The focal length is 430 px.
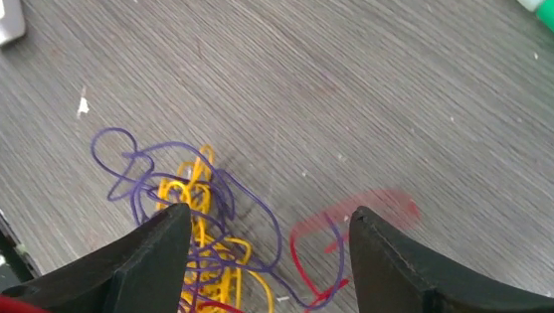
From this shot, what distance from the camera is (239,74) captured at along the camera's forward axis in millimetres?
272

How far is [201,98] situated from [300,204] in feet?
0.309

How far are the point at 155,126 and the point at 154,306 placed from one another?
0.193 metres

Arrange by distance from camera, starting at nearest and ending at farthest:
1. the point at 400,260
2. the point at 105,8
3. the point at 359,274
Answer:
the point at 400,260
the point at 359,274
the point at 105,8

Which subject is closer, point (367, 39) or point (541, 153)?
point (541, 153)

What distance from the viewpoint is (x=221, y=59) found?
27.7 cm

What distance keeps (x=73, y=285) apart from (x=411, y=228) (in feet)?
0.615

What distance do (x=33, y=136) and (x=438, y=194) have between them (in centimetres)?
27.8

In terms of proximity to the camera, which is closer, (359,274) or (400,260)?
(400,260)

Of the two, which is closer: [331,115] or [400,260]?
[400,260]

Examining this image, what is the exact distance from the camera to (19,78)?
32.3cm

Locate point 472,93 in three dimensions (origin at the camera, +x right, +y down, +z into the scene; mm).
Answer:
(105, -34, 231)

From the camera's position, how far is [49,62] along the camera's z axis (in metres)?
0.318

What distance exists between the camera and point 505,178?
0.220 m

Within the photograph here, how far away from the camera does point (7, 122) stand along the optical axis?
32.0 centimetres

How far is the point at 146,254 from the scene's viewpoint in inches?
3.91

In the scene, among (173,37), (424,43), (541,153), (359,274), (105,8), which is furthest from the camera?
(105,8)

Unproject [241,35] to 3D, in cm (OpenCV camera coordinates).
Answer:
(-2.3, -7.7, 27.6)

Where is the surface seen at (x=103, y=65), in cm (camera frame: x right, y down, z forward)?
(-12.2, -6.4, 30.3)

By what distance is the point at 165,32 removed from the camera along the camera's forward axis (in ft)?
0.961

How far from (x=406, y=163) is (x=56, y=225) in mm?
234

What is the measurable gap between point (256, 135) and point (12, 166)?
18.9 centimetres

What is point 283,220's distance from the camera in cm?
24.9
